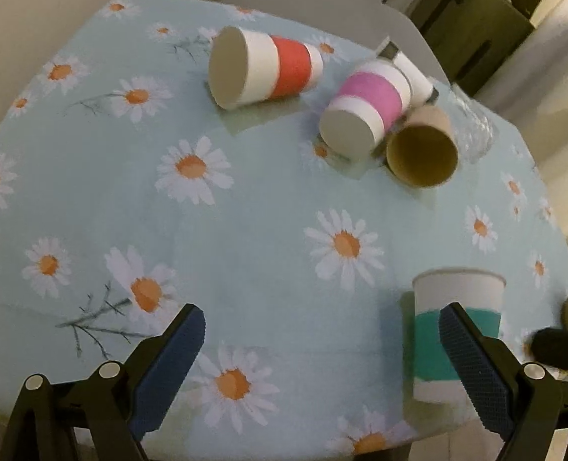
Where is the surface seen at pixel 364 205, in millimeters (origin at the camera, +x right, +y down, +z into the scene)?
(69, -22, 259)

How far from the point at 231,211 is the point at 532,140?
1073mm

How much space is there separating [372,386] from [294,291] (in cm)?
8.7

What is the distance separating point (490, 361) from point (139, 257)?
0.632 feet

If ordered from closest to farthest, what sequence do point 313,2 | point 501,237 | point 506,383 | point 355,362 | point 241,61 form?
point 506,383
point 355,362
point 241,61
point 501,237
point 313,2

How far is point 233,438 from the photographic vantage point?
151mm

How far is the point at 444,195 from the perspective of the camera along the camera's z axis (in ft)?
0.994

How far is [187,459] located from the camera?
13.9 cm

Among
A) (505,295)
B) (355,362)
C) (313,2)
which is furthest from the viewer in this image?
(313,2)

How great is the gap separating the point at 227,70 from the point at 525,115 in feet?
3.430

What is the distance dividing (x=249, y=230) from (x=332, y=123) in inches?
4.62

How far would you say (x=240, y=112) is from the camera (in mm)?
266

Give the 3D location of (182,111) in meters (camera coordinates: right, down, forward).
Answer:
(-0.091, -0.103, 0.247)

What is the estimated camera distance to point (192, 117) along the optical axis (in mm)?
247

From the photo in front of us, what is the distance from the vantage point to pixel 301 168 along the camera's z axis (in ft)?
0.841

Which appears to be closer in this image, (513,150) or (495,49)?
(513,150)

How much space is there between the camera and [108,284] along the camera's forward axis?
17.0cm

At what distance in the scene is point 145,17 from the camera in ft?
0.975

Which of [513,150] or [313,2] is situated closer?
[513,150]

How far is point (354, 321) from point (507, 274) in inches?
8.47

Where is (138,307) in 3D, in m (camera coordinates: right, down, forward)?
(-0.091, 0.047, 0.171)

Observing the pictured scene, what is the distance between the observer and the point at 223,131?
0.818 feet

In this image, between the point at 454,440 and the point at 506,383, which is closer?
the point at 506,383
